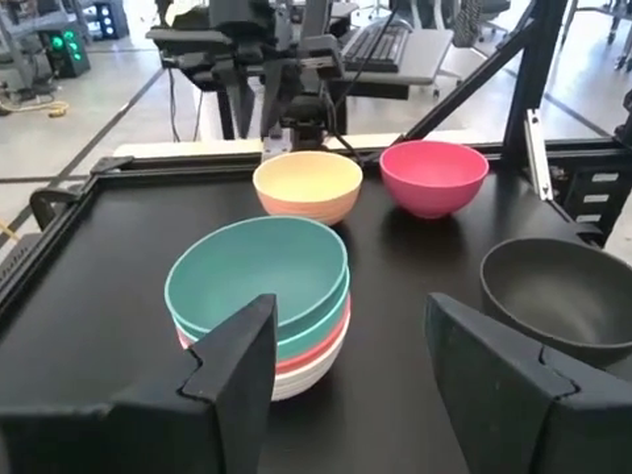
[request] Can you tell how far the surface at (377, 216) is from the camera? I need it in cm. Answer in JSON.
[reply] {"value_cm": 62.8}
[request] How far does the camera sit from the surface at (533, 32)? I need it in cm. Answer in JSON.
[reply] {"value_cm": 62.8}
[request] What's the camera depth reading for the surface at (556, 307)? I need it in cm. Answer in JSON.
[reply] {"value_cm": 43.6}
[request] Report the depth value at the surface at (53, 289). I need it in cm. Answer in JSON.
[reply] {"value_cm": 51.9}
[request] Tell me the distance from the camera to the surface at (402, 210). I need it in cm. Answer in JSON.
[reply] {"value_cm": 64.3}
